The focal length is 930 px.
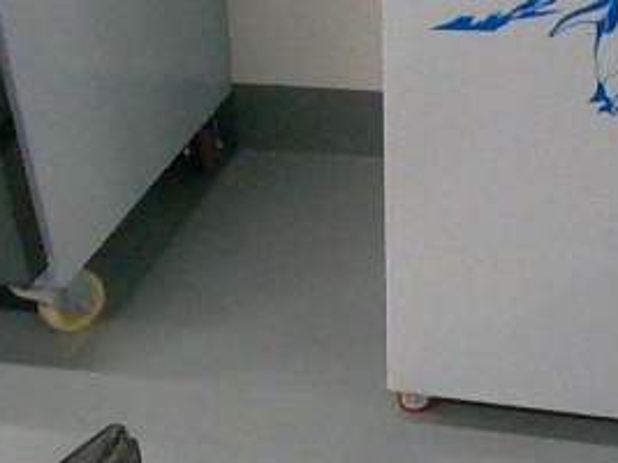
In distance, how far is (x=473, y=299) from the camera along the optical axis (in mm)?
738

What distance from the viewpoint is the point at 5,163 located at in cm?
81.2

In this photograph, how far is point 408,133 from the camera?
0.685m

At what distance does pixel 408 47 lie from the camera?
2.142 ft

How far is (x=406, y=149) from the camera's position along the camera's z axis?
692 mm

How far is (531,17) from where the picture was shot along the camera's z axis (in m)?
0.617

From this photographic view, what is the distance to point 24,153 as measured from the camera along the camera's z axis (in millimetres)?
821

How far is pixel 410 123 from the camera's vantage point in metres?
0.681
